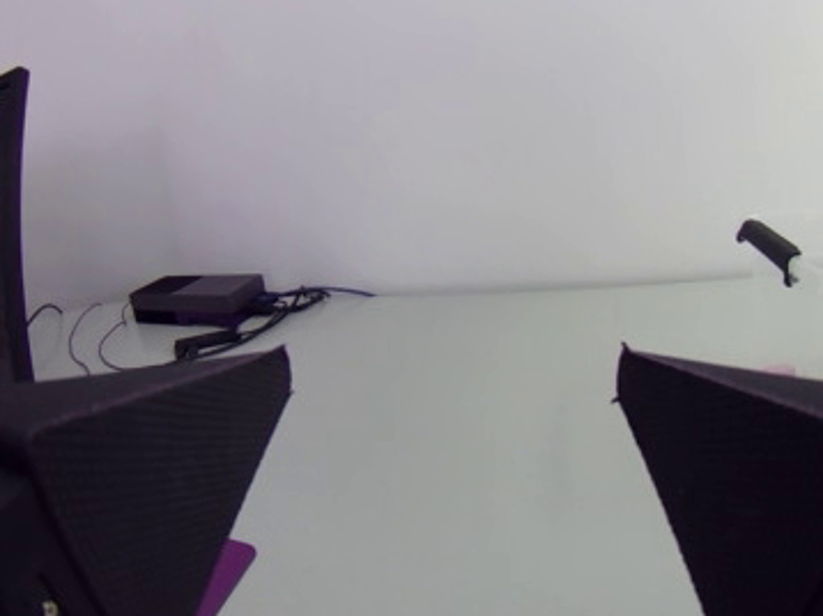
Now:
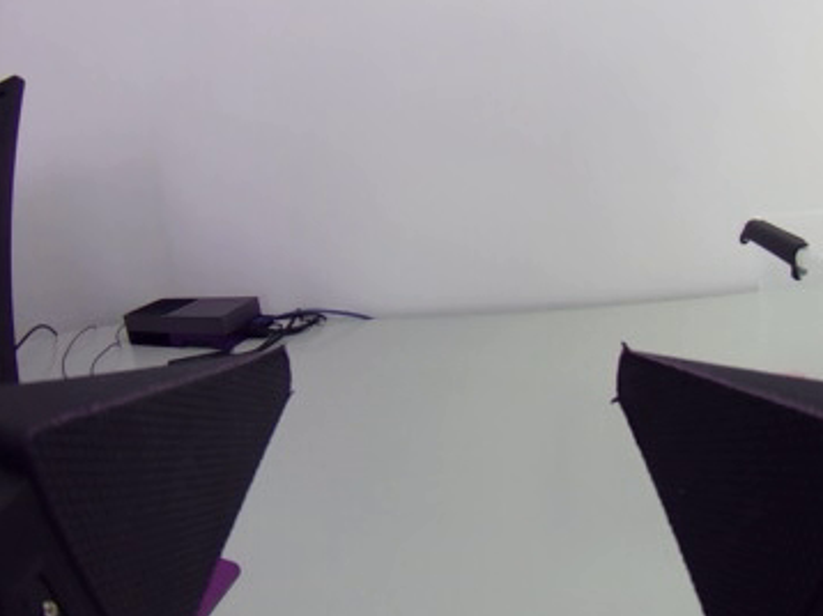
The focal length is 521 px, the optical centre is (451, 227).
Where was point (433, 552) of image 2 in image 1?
[437, 534]
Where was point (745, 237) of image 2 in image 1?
[742, 236]
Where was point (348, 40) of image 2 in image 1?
[353, 20]
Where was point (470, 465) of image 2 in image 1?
[471, 448]
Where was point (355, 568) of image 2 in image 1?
[363, 549]
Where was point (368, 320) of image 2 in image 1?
[372, 298]
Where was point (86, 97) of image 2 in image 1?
[89, 75]
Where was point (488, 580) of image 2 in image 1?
[489, 561]
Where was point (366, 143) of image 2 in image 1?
[371, 123]
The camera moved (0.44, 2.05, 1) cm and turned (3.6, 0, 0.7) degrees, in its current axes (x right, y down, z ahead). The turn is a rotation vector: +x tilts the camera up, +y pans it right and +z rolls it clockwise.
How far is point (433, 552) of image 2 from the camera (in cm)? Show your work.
Same point in image 1: (437, 534)
Lens distortion: too large to triangulate
Depth by eye ≈ 30.5 cm
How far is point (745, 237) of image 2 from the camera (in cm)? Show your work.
Same point in image 1: (742, 236)
Lens distortion: too large to triangulate
Depth by eye ≈ 37.1 cm
